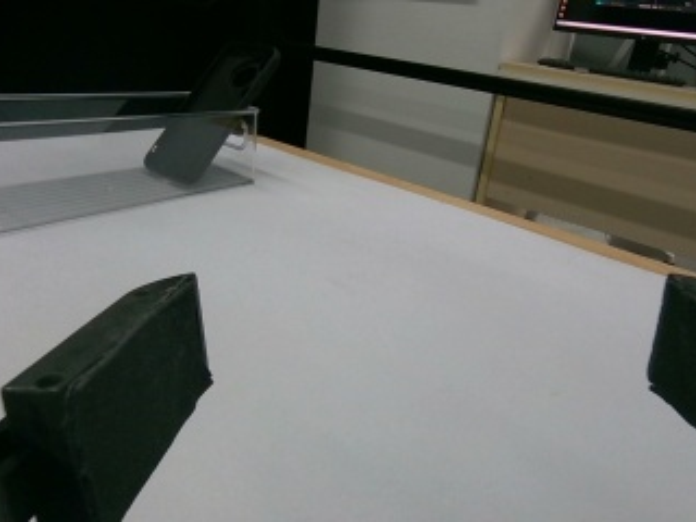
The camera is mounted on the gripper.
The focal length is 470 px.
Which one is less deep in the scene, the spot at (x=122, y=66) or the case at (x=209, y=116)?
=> case at (x=209, y=116)
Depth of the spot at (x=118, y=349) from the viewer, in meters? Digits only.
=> 0.065
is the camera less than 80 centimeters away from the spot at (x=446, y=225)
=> yep
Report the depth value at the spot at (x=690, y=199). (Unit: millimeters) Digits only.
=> 1179
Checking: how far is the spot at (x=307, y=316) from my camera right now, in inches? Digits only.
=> 11.0
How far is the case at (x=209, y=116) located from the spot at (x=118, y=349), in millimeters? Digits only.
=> 399
